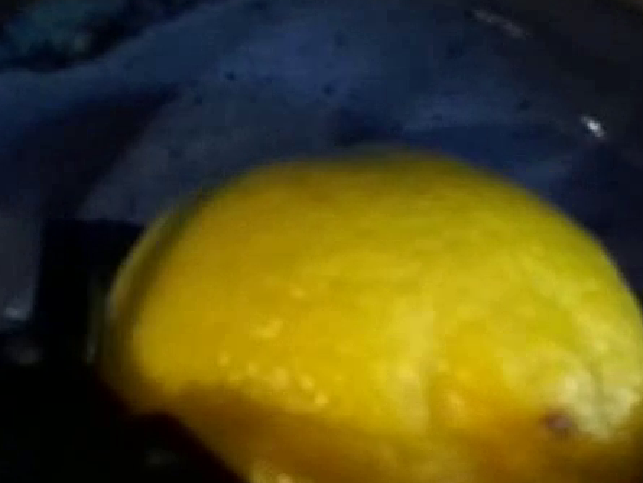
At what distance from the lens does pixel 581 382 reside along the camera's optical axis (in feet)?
0.41

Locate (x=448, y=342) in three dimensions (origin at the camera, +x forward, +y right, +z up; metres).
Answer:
(0.120, 0.013, -0.011)

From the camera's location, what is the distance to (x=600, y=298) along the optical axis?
0.435 feet

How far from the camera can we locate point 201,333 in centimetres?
12.2

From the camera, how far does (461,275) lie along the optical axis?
12.4cm

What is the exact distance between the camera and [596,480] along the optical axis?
0.12 m

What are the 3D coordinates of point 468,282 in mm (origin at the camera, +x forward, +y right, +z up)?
(124, 16, -4)

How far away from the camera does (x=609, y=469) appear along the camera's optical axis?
0.13 m

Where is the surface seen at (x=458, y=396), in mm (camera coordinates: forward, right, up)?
(119, 14, -16)

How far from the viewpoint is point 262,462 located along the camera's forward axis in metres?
0.12

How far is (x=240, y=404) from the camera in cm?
11.8

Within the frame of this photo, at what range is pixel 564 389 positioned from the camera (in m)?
0.12
